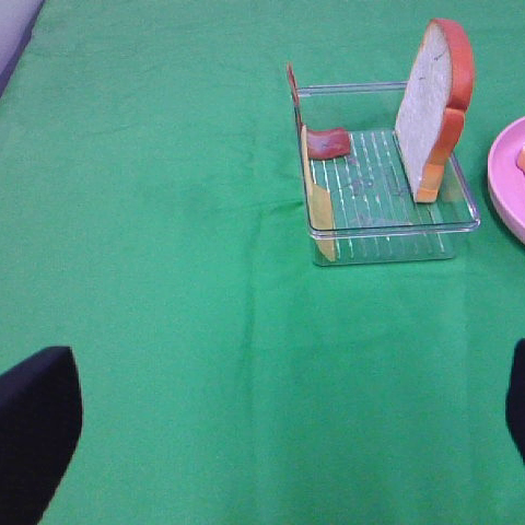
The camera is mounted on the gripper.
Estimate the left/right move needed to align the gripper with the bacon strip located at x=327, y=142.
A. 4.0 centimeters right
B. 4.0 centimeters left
A.
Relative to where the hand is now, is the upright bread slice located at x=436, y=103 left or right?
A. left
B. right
B.
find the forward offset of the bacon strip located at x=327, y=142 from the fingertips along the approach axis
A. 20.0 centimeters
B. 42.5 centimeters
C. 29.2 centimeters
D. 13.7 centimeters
B.
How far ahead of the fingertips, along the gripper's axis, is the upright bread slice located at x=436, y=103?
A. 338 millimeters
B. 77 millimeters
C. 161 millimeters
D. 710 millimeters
A.
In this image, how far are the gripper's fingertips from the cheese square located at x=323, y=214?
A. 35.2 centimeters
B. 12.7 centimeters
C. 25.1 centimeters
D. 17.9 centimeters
A.
